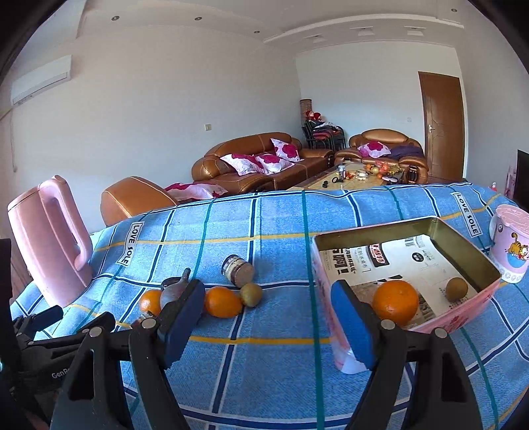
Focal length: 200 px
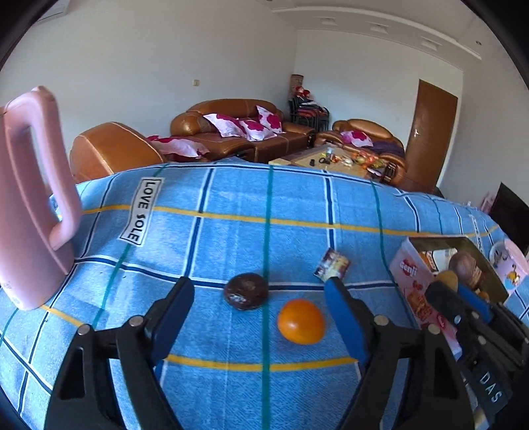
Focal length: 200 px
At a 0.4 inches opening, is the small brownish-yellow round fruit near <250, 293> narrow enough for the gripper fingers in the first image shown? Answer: no
